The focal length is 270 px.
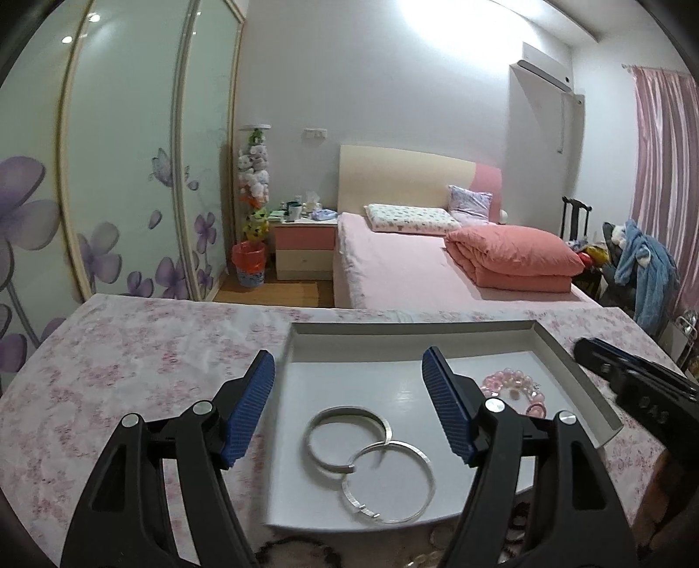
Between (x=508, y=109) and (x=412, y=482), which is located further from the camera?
(x=508, y=109)

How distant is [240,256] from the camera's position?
183.7 cm

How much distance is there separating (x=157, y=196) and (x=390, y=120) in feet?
5.90

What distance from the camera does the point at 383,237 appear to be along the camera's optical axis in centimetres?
169.6

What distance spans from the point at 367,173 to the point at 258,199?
0.87m

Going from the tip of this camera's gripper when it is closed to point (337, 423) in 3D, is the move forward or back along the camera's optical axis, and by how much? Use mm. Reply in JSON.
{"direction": "forward", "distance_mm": 80}

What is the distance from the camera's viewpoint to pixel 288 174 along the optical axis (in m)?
2.03

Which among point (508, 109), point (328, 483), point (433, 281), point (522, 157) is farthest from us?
point (522, 157)

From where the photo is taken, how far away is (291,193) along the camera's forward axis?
2.10 meters

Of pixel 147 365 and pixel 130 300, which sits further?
pixel 130 300

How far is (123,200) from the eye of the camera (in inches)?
30.09

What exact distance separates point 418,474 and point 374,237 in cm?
156.8

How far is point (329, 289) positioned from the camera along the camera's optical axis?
6.455 feet

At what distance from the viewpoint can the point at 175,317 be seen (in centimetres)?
32.4

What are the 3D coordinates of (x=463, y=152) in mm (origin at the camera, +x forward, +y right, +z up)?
(2039, 1021, 1166)

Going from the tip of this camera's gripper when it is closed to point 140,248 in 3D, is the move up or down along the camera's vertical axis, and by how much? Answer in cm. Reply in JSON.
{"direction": "up", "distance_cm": 19.4}

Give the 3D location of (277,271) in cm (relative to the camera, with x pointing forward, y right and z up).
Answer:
(203.1, -54.8, 9.3)

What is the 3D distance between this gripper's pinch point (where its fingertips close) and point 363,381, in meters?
0.14

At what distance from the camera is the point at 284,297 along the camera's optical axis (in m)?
1.85

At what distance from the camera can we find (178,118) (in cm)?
100.0

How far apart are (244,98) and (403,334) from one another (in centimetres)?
229.0

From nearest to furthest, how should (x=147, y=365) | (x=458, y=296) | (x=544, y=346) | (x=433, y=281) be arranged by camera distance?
(x=147, y=365)
(x=544, y=346)
(x=458, y=296)
(x=433, y=281)

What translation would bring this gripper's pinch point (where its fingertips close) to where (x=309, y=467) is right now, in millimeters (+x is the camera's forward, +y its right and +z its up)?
(38, -30, -105)

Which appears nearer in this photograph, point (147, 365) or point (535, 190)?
point (147, 365)

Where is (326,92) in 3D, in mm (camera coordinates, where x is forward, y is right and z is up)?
(1761, -178, 1534)

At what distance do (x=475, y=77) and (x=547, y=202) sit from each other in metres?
1.54

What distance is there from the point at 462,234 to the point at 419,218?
0.51 meters
